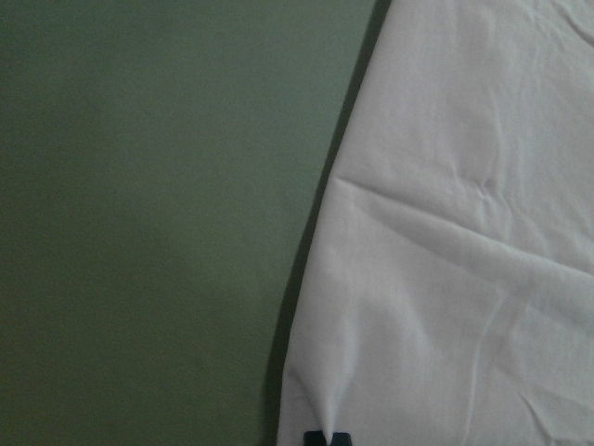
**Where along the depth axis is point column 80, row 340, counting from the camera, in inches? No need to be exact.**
6in from the camera.

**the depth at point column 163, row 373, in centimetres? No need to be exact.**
About 15cm from the camera.

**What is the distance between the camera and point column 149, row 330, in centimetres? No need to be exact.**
It's about 15cm away.

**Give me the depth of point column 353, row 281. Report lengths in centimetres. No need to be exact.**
Its depth is about 17cm.

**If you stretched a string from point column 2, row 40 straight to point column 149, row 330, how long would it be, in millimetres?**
About 115mm, straight-line.

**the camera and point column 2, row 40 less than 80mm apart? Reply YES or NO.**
NO

